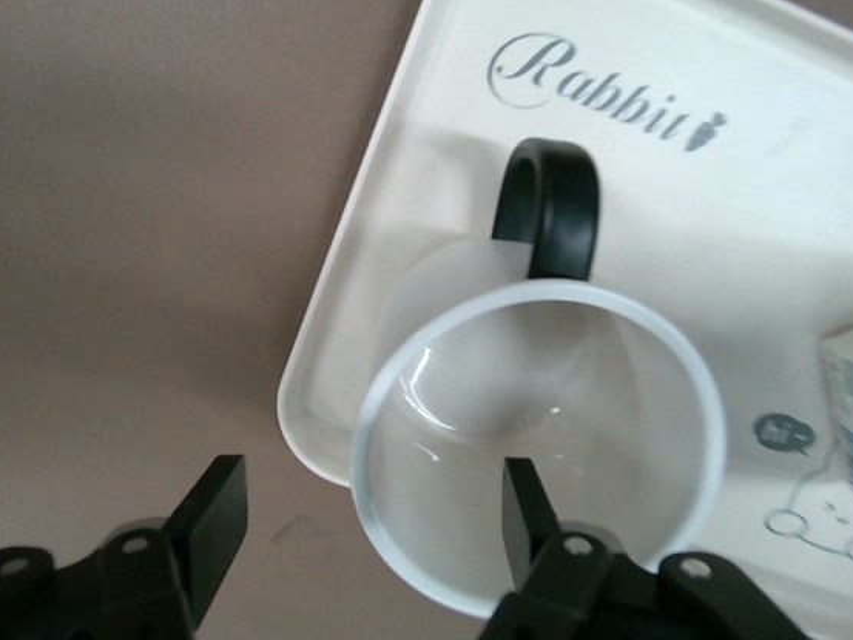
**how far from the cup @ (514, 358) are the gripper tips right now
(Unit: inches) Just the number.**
3.5

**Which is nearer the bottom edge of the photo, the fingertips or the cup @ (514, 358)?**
the fingertips

